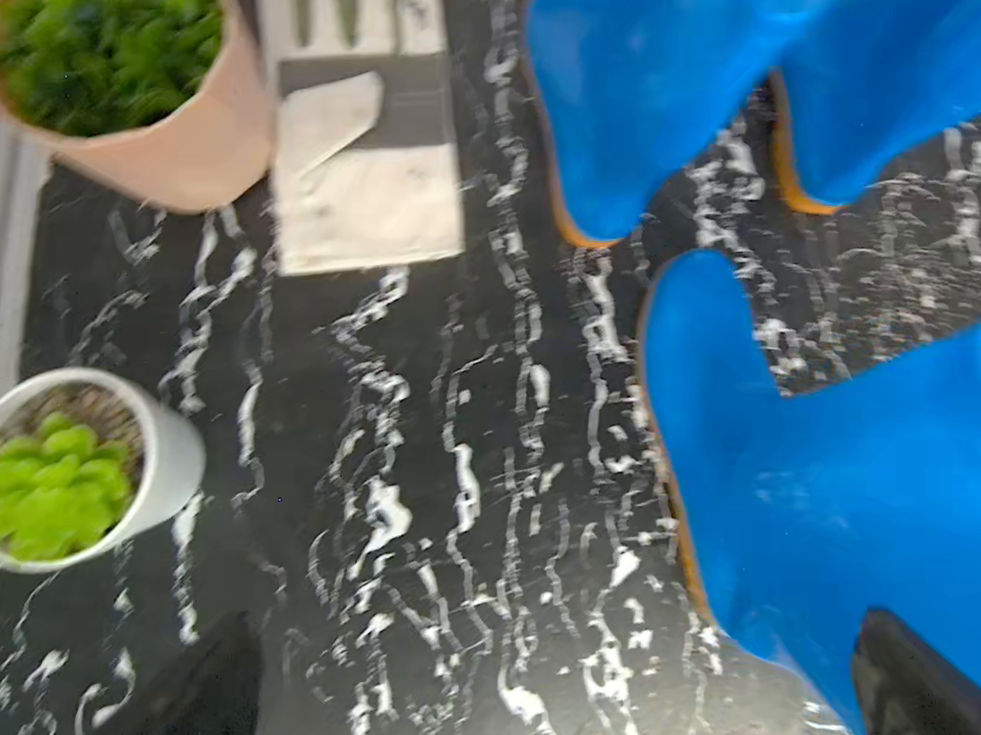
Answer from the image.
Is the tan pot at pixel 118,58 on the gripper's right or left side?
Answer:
left
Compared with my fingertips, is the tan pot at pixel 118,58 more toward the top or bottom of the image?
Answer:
top
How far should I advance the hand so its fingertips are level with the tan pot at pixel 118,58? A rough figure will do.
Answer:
29 centimeters
